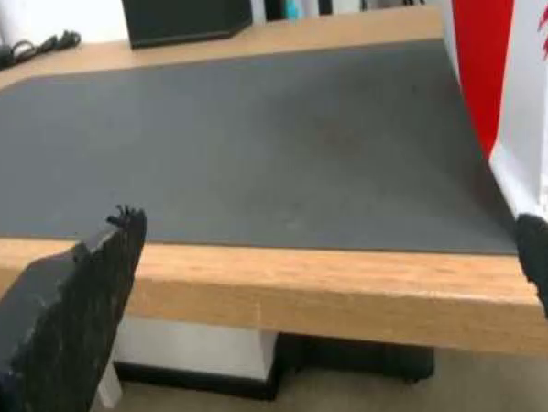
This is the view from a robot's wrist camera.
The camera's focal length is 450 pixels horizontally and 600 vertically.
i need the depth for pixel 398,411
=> 112.3 centimetres
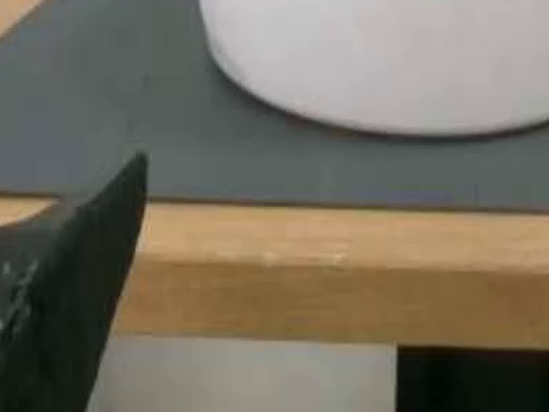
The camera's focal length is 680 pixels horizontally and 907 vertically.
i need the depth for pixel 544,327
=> 21.6 centimetres
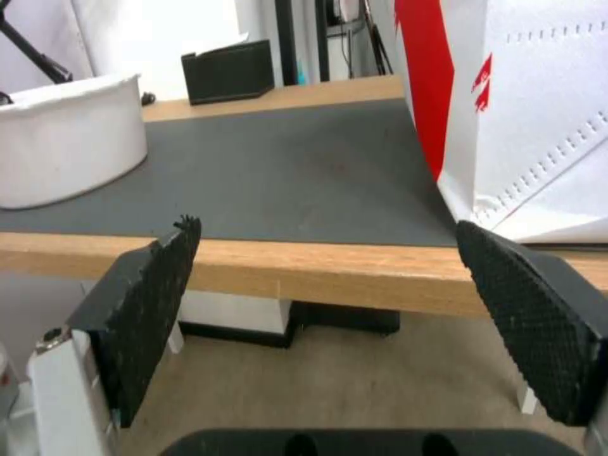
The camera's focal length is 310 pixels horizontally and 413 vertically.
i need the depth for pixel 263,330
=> 125.5 centimetres
